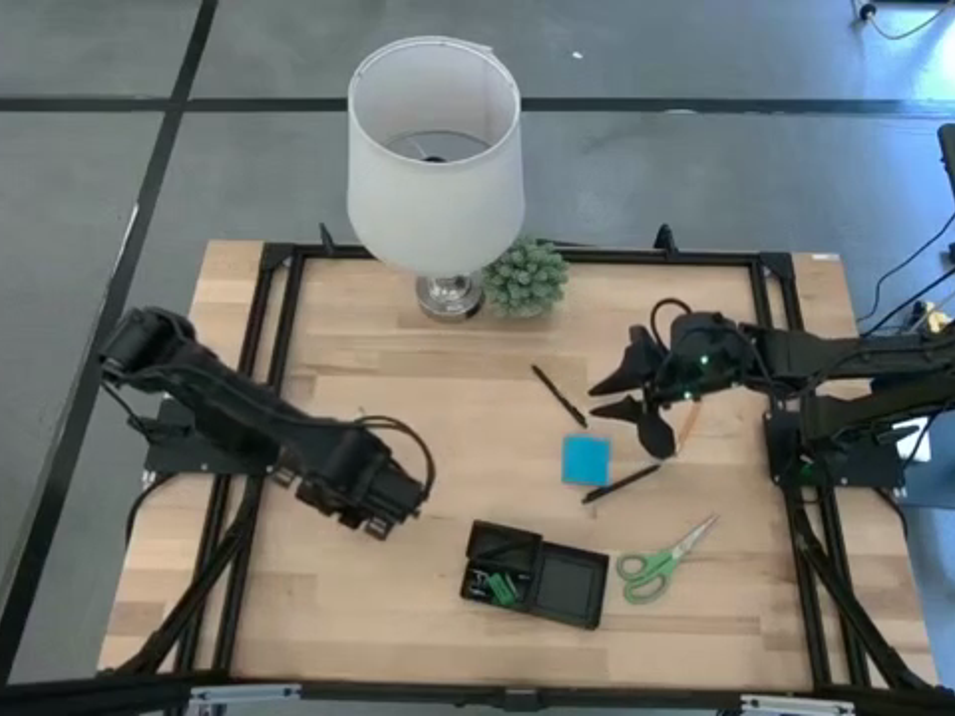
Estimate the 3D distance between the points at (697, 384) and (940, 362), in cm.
26.0
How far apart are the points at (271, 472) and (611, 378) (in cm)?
47.8
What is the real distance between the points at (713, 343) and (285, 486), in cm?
58.1
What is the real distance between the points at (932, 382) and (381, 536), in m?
0.73
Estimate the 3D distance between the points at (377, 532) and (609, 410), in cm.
35.4
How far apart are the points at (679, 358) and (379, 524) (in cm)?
45.5
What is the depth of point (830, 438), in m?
0.89
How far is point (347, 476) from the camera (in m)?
0.71
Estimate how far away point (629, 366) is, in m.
0.79
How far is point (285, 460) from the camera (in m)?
0.86
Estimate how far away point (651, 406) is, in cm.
83.3
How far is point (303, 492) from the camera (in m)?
0.86
